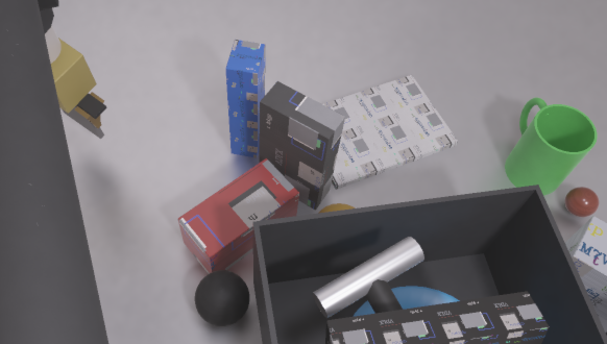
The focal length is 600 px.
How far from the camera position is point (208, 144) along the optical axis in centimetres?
83.9

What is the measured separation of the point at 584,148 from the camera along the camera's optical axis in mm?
782

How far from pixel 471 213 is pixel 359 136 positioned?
236 mm

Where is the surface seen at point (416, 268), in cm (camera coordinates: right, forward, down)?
(14.1, 76.2, 12.0)

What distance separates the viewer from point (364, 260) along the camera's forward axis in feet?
2.380

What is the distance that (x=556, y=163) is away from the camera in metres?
0.763

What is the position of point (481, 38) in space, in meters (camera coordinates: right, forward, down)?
(0.285, 0.978, -0.216)

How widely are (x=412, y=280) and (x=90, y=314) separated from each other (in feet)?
1.707

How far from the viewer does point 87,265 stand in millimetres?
321

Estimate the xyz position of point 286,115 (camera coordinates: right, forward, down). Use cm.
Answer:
(-1.9, 66.4, -6.3)

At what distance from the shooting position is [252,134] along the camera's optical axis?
78.4 centimetres

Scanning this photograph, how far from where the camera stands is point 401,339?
20.39 inches

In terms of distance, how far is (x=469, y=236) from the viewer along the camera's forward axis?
71.8cm

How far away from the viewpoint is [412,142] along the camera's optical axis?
0.851 meters
